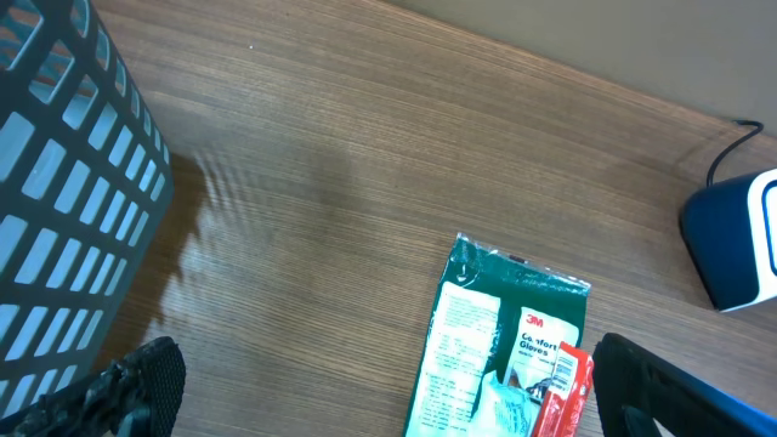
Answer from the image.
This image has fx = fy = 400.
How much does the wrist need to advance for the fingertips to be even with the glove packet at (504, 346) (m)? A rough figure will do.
approximately 0.18 m
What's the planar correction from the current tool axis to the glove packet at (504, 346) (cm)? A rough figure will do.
10 cm right, 17 cm down
